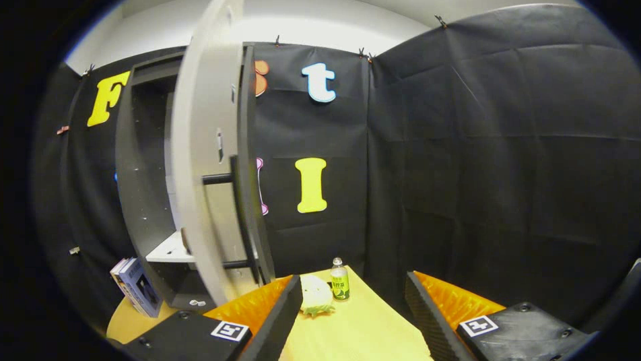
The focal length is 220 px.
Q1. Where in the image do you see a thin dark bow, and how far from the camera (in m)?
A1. I don't see a thin dark bow.

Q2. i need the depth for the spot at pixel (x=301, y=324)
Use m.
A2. about 0.551m

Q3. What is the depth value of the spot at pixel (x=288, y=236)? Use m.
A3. about 1.025m

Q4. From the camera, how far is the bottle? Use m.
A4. about 0.648m

